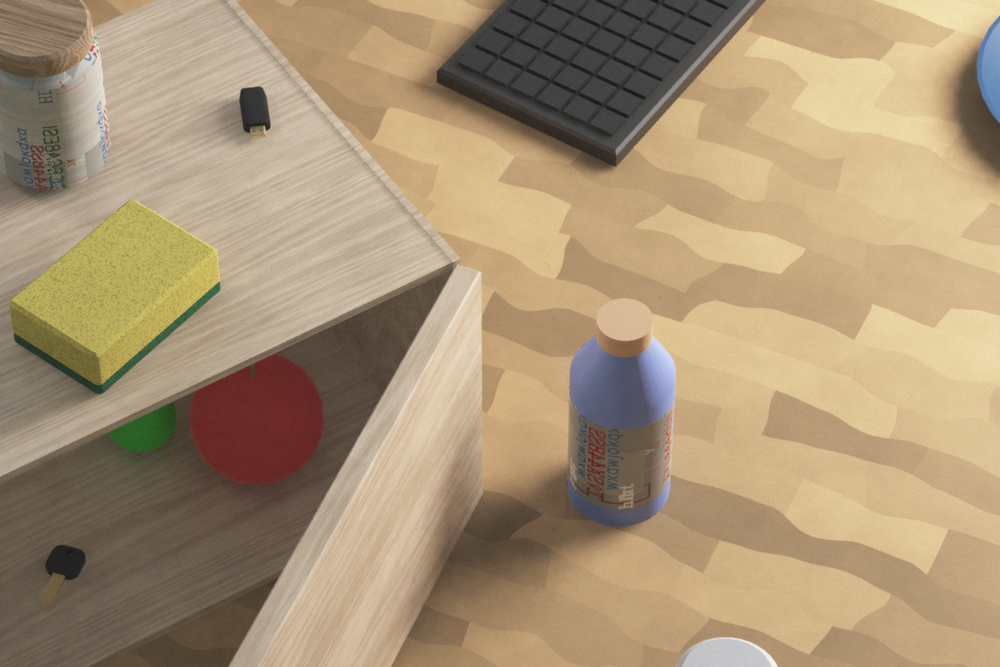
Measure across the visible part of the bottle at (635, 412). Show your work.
True size ≈ 5.6 cm
Edges: (569, 410), (673, 414)
Size in pixels = sqrt((673 - 569)^2 + (414 - 410)^2) = 104 px
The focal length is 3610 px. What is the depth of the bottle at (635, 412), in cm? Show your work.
Depth = focal length * true size / size in pixels = 3610 * 5.6 / 104 = 194.4 cm
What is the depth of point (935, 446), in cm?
202.0
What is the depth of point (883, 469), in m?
2.009
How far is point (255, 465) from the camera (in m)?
1.956
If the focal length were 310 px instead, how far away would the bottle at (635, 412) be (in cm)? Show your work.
Depth = focal length * true size / size in pixels = 310 * 5.6 / 104 = 16.7 cm
